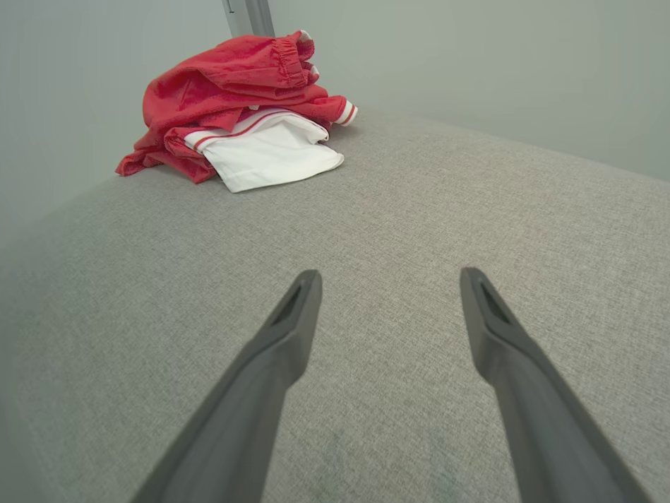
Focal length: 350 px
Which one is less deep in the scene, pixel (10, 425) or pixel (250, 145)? Pixel (10, 425)
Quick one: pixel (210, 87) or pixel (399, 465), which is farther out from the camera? Pixel (210, 87)
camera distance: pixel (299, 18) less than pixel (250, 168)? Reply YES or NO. NO
